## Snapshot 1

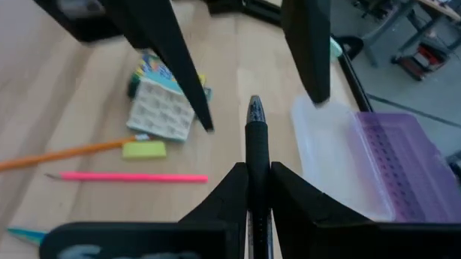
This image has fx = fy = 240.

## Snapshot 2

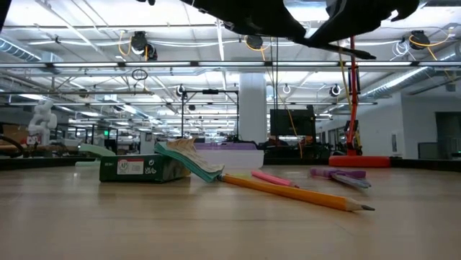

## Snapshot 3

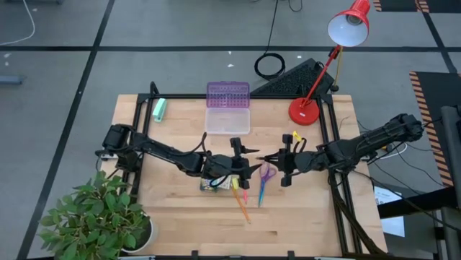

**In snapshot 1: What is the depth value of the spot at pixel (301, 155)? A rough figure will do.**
The camera is 0.39 m from the spot at pixel (301, 155).

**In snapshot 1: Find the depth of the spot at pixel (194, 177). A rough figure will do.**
Close to 0.30 m.

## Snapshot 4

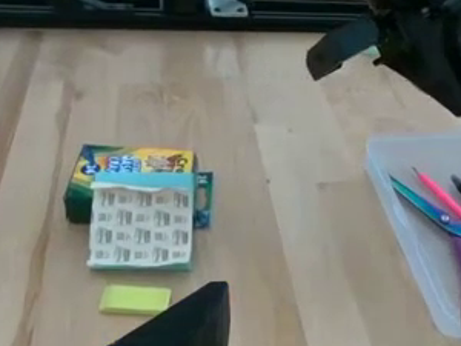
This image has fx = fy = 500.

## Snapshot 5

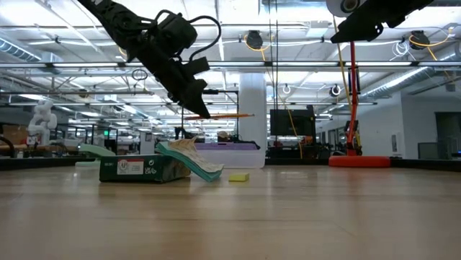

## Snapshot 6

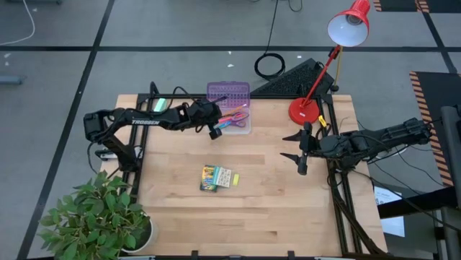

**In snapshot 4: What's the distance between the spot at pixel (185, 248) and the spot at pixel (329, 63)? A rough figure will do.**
Close to 0.17 m.

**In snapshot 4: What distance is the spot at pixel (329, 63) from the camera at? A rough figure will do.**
About 0.33 m.

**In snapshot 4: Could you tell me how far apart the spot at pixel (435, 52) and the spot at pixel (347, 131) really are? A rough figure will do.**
Looks like 0.19 m.

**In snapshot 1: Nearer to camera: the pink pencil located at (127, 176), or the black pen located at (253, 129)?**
The black pen.

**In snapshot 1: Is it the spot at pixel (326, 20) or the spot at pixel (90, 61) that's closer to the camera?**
The spot at pixel (326, 20) is closest.

